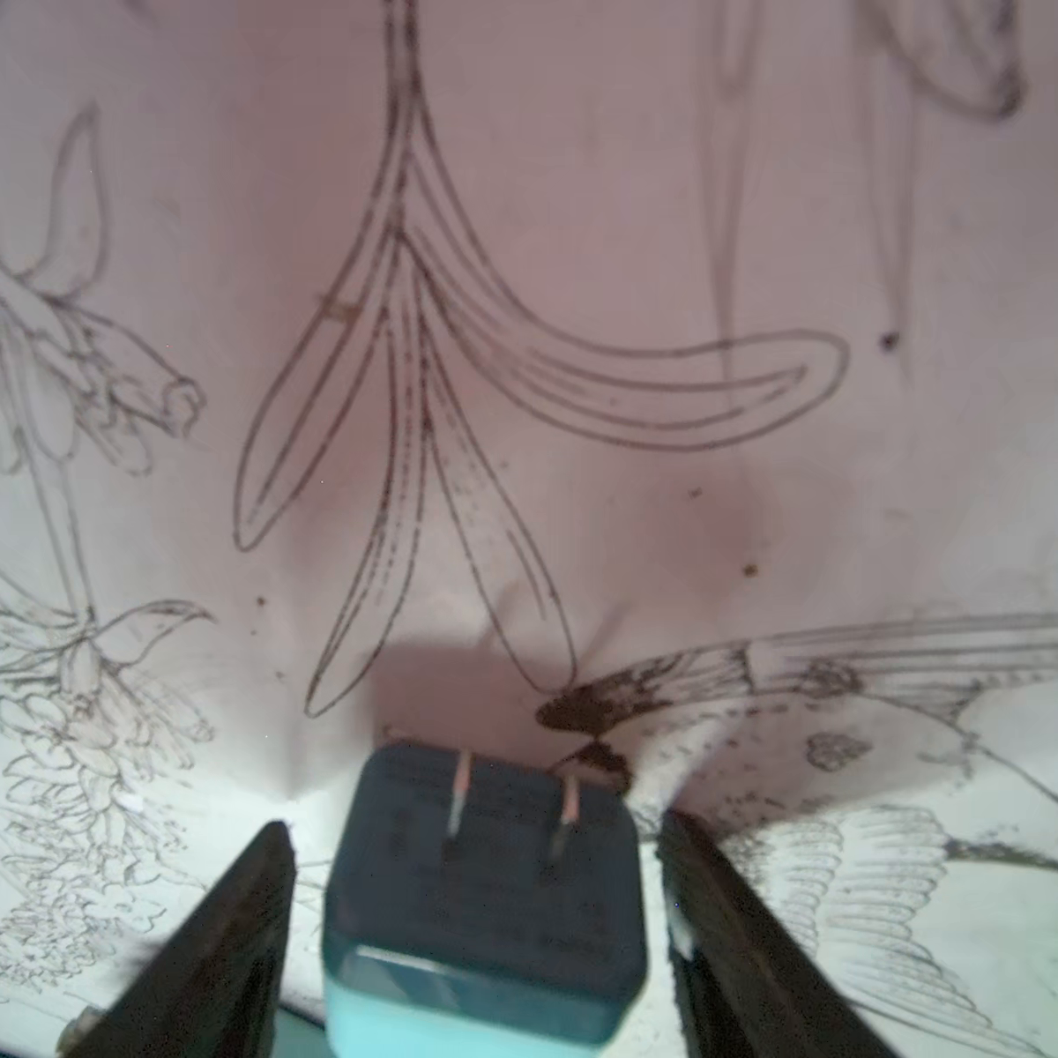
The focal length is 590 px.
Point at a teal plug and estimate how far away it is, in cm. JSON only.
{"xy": [487, 957], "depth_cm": 7.0}
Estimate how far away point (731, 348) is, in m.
0.06
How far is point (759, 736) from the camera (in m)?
0.08
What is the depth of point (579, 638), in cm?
7.9
